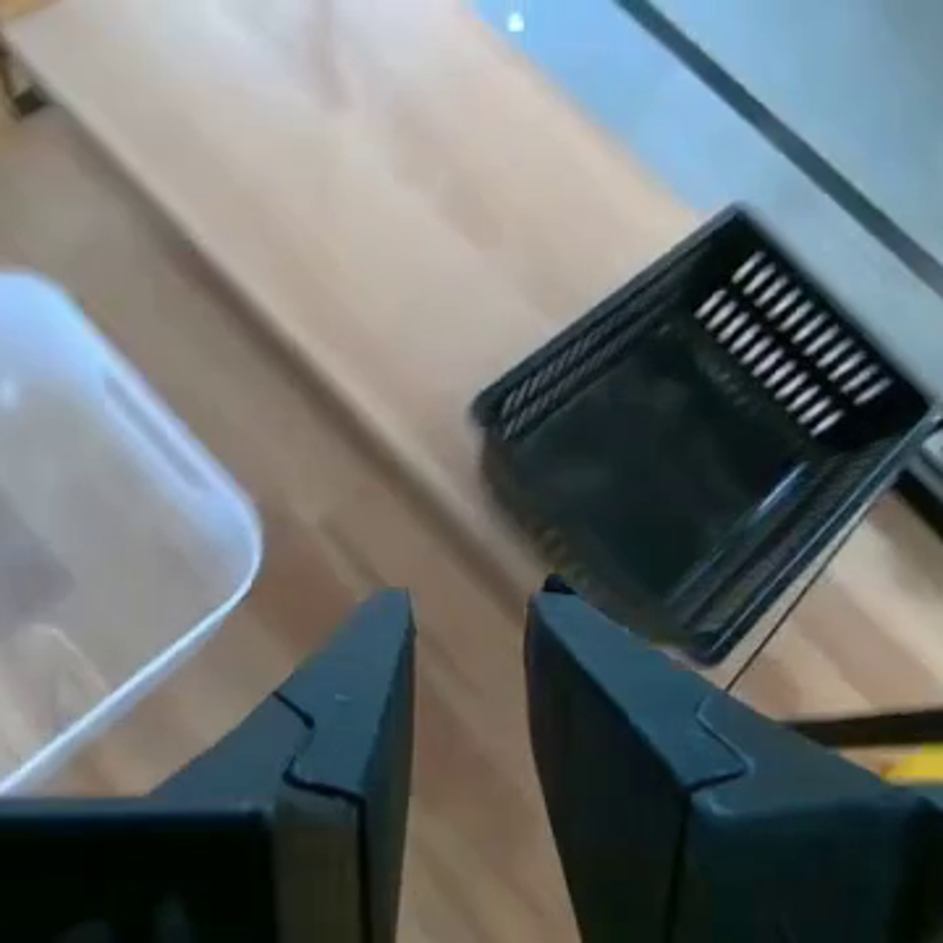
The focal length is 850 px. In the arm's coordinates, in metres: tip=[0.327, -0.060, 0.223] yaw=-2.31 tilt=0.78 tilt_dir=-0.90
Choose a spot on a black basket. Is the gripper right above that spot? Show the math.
Black basket: pixel (705, 428)
Where the gripper would land: (325, 764)
Gap right in the image: about 0.154 m
Gap up in the image: about 0.135 m
Image right, in the arm's axes = (cos(yaw), sin(yaw)) = (cos(-2.31), sin(-2.31)) = (-0.674, -0.739)
Image up, in the arm's axes = (-sin(yaw), cos(yaw)) = (0.739, -0.674)
Move = gap right * image right + gap up * image up = 0.154 * (-0.674, -0.739) + 0.135 * (0.739, -0.674) = (-0.004, -0.205) m
Goal = tip + move = (0.327, -0.060) + (-0.004, -0.205) = (0.323, -0.265) m
Length of the move = sqrt((-0.004)^2 + (-0.205)^2) = 0.205 m
Lined up (within 0.02 m)? 0.205 >= 0.02, so no
